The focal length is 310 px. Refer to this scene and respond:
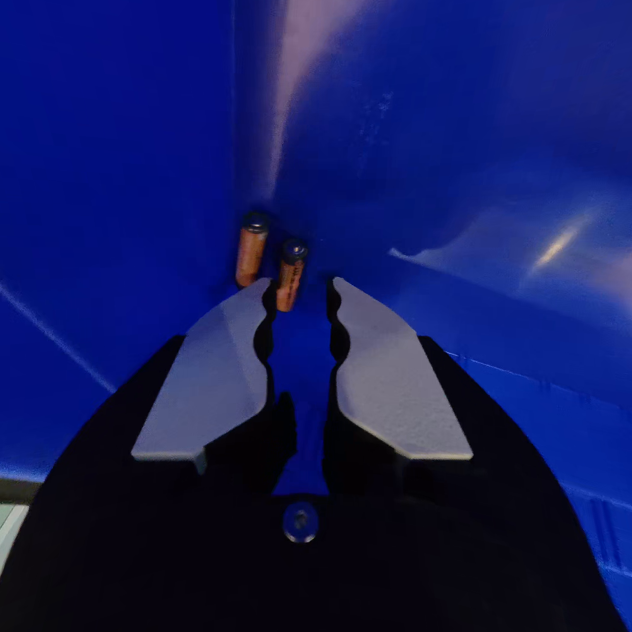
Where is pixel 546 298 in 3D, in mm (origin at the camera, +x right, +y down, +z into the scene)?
(90, -7, 127)

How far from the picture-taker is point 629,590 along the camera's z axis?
146 millimetres

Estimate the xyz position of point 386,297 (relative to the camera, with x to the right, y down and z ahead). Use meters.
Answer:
(0.032, -0.009, 0.147)

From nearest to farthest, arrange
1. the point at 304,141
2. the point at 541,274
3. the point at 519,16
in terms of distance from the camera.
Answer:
the point at 519,16 → the point at 304,141 → the point at 541,274

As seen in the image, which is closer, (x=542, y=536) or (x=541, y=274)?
(x=542, y=536)

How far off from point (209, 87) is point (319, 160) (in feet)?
0.121

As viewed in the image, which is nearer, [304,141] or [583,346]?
[304,141]

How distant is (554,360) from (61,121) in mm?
199

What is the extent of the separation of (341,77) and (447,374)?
0.267 feet

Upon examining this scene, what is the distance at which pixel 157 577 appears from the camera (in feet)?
0.142

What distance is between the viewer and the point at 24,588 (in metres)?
0.045

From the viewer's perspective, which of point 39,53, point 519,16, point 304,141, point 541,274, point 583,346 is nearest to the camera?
point 39,53

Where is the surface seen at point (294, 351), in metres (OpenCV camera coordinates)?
(-0.011, 0.018, 0.155)

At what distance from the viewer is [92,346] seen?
7.3 centimetres

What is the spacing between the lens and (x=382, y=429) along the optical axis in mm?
68

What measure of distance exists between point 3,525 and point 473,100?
16.990 ft

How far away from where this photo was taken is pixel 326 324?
0.544 ft

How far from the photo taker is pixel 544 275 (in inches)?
4.65

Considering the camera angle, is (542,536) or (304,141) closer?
(542,536)

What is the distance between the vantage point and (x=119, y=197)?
0.203ft

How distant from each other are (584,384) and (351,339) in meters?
0.153

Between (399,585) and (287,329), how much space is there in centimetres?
12.2

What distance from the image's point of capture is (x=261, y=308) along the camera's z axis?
10.4cm
